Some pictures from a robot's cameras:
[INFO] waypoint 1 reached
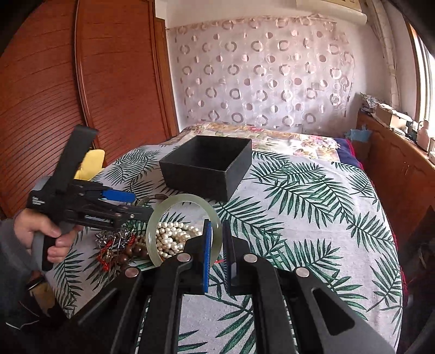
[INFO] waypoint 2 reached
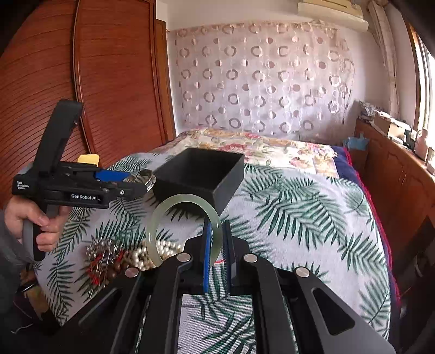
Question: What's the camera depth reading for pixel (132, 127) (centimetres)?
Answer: 106.1 cm.

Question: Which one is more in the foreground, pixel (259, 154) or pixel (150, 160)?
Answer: Pixel (150, 160).

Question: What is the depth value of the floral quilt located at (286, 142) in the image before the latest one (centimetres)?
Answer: 115.6 cm.

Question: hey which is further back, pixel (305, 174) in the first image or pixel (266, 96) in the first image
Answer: Pixel (266, 96) in the first image.

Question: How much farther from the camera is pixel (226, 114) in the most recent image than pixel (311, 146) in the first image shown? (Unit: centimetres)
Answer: 99.8 cm.

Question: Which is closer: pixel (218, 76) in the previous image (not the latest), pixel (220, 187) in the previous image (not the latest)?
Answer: Pixel (220, 187) in the previous image (not the latest).

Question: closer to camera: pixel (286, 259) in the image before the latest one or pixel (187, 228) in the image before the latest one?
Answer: Pixel (286, 259) in the image before the latest one.

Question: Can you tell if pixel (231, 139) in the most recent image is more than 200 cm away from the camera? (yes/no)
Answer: No.

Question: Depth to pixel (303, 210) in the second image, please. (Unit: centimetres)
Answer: 25.2 cm.

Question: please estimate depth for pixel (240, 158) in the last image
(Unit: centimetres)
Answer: 31.0 cm.

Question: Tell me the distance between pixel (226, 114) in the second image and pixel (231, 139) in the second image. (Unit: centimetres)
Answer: 87.3 cm.

